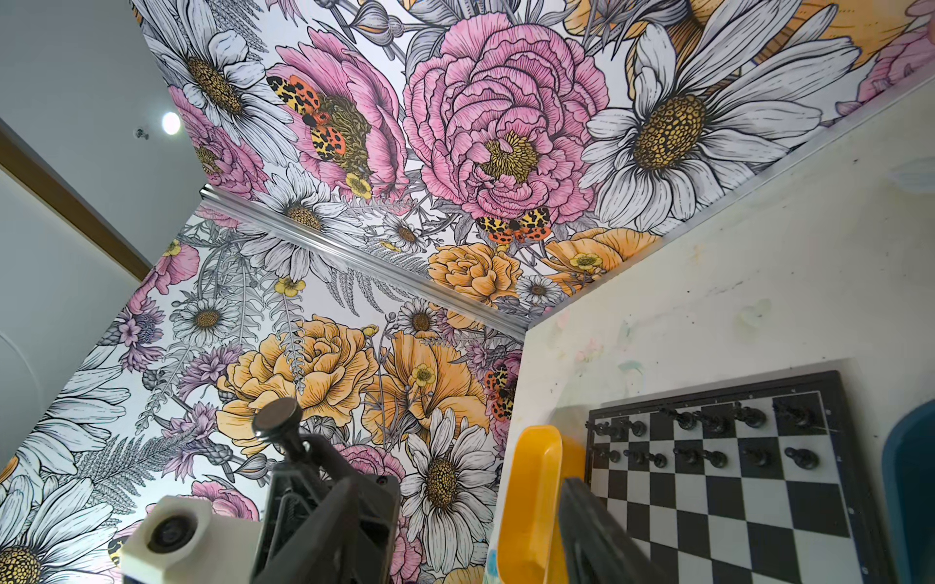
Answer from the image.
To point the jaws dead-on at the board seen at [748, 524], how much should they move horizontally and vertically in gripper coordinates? Right by 27.2 cm, then down by 21.5 cm
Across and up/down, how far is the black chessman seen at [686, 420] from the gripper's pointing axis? Right by 27.5 cm, then down by 19.7 cm
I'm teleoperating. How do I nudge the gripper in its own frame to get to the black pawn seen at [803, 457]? Right by 29.7 cm, then down by 14.2 cm, then forward by 13.1 cm
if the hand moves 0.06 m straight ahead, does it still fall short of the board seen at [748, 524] Yes
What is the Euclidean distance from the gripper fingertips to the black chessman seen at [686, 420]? ~40.7 cm
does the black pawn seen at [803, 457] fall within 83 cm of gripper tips Yes
